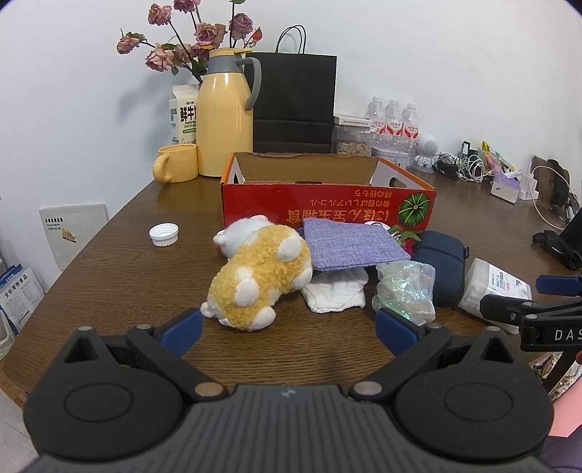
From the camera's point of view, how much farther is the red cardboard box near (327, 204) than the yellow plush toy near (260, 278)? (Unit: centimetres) about 15.4 centimeters
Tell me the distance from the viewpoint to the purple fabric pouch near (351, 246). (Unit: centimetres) about 26.9 centimeters
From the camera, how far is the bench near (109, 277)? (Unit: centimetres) about 26.9 centimeters
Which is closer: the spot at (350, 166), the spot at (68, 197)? the spot at (350, 166)
